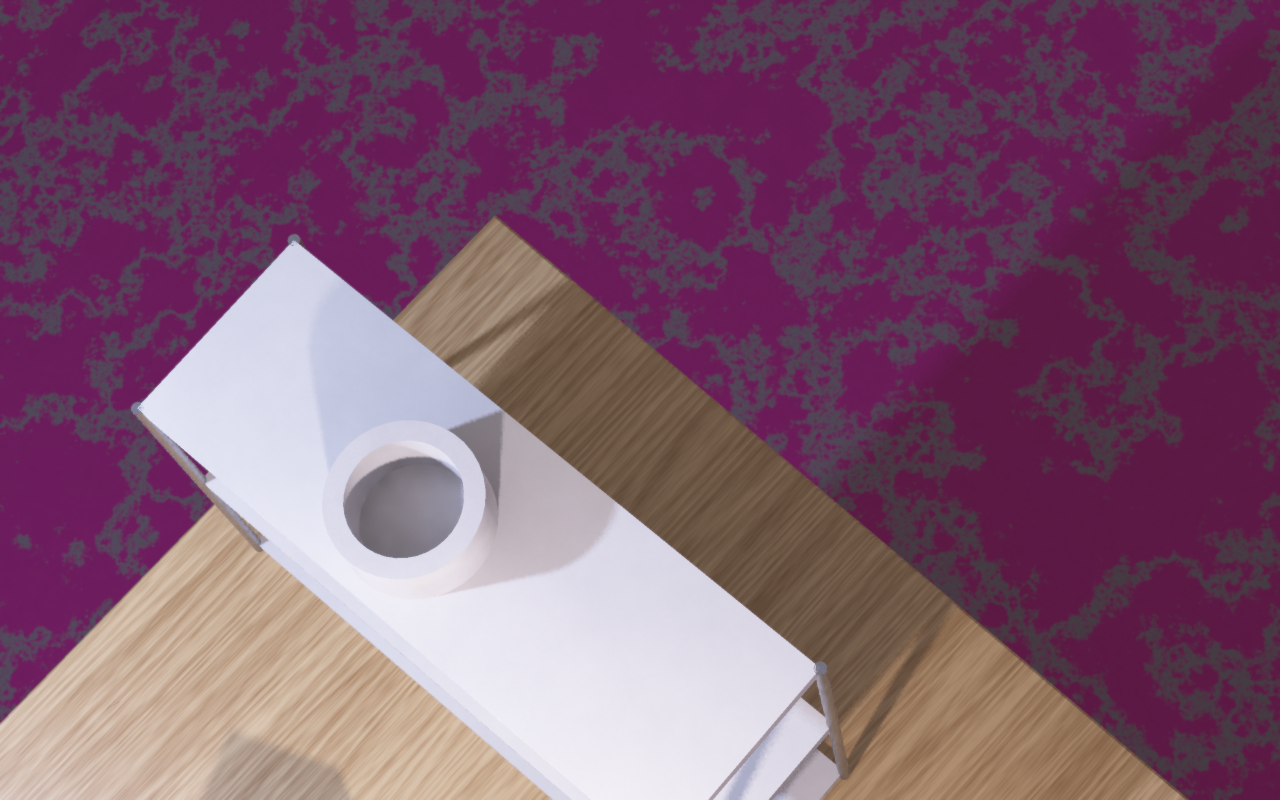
The true width of the roll of tape at 381,461 is 0.10 meters.
